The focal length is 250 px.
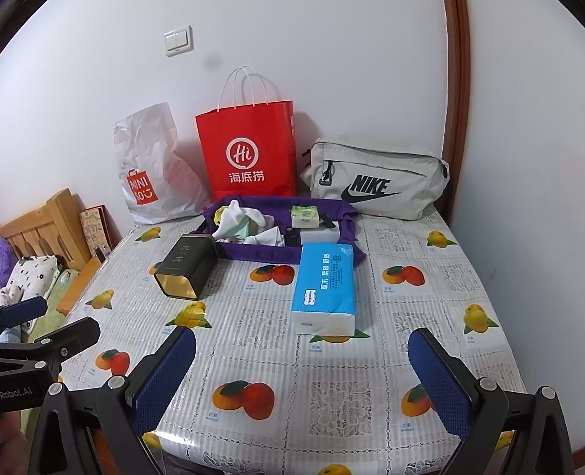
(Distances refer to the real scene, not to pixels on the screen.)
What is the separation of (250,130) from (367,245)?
0.38 metres

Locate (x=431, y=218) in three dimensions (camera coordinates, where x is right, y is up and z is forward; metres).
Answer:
(0.370, 0.058, 0.600)

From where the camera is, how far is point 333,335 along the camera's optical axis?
13.63 inches

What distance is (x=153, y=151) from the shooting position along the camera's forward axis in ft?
1.75

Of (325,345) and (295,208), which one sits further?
(295,208)

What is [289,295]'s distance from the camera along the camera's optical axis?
425 millimetres

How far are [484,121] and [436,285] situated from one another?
0.49 meters

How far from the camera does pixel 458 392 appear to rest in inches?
2.28

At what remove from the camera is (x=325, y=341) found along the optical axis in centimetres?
34.0

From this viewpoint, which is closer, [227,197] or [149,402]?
[149,402]

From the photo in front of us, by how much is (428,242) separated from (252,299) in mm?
399

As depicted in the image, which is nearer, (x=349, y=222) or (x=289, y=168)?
(x=349, y=222)

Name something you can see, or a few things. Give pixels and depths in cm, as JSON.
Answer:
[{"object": "red paper bag", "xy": [247, 153], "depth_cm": 60.2}, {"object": "dark tin", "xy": [186, 268], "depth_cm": 40.3}, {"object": "purple fabric tray", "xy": [255, 252], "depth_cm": 48.9}, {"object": "grey Nike pouch", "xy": [374, 182], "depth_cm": 57.4}, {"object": "small green tissue packet", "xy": [305, 216], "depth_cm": 49.4}, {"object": "white Miniso bag", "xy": [149, 174], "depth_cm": 54.9}]

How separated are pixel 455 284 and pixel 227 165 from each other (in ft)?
1.96

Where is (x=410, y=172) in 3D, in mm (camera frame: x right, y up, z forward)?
(285, 163, 556)

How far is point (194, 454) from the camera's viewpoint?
0.682 ft

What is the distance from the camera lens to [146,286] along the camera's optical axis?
0.46 metres

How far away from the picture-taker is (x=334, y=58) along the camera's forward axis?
563mm
